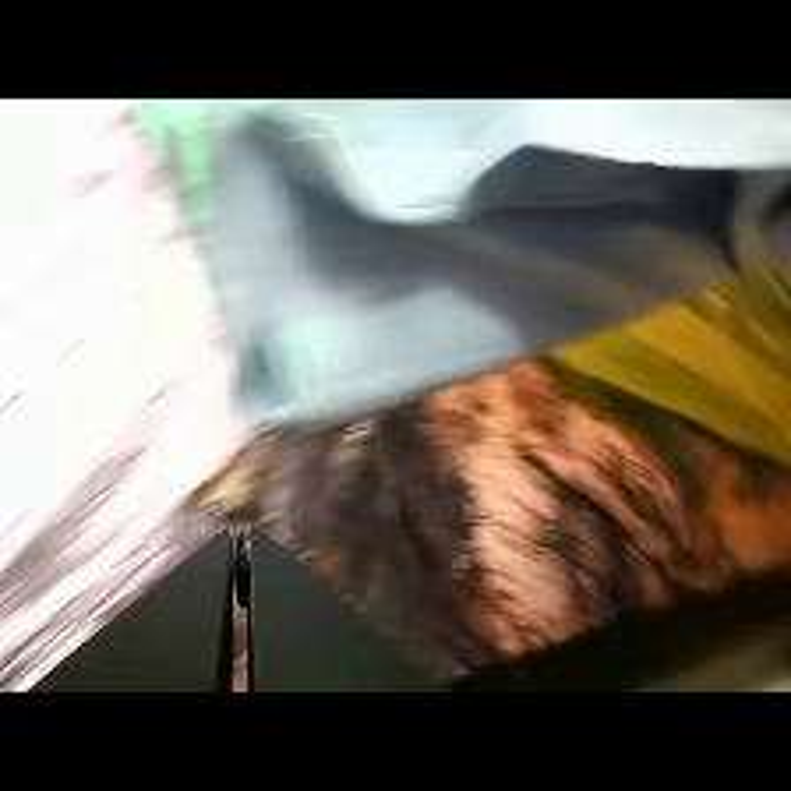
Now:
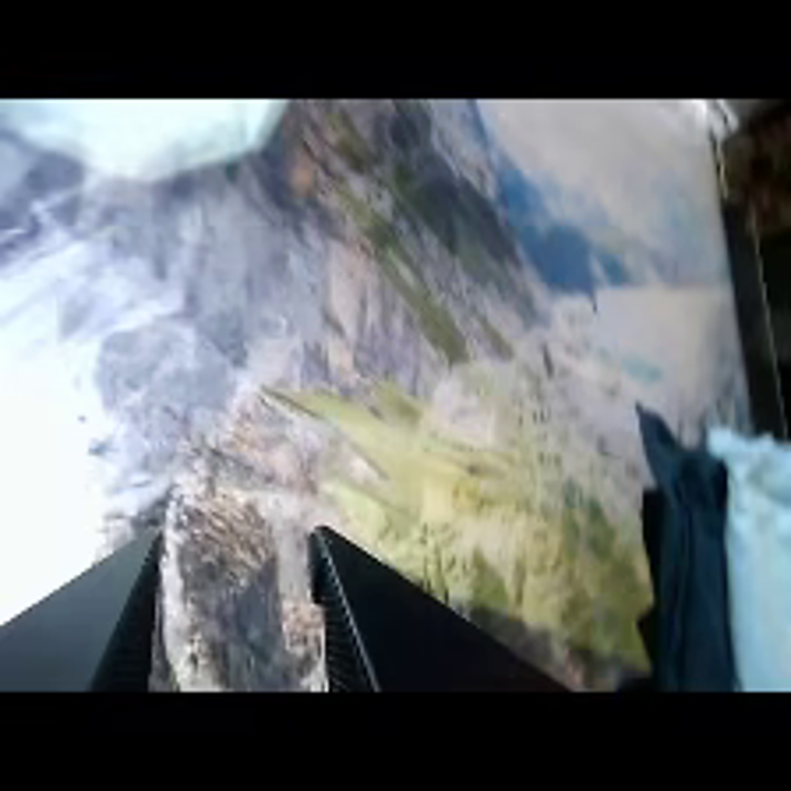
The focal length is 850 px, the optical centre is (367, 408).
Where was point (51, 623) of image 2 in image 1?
on the gripper
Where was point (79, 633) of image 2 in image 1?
on the gripper
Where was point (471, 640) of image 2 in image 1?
on the gripper
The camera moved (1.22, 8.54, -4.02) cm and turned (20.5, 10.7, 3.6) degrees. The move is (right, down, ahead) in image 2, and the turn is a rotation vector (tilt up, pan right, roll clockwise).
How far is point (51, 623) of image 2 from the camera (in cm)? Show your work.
In image 1: it moves with the camera, so can't triangulate
Depth ≈ 11.4 cm
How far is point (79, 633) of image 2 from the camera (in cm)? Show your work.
In image 1: it moves with the camera, so can't triangulate
Depth ≈ 11.2 cm
